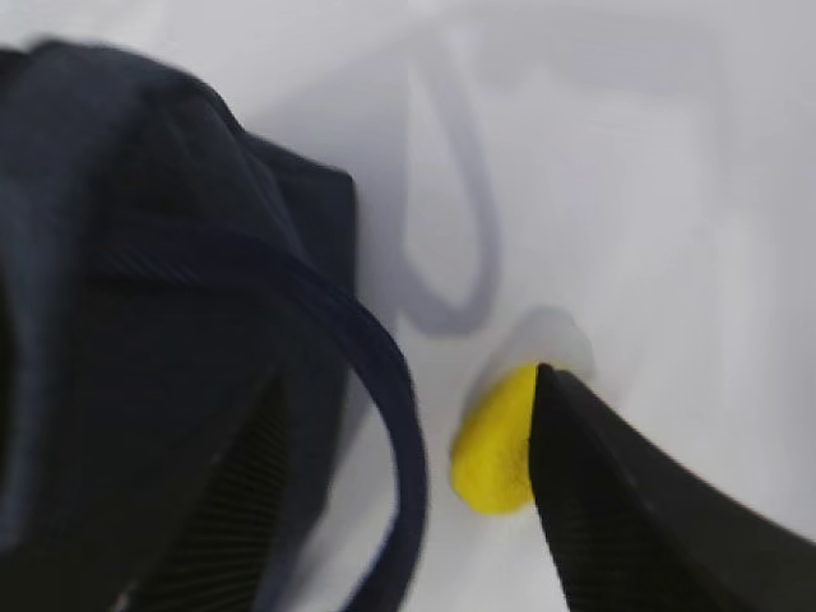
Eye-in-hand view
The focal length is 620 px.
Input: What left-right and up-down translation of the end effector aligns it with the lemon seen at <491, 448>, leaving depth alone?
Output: right: 0.040 m, then down: 0.109 m
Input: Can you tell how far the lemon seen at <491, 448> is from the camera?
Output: 0.279 m
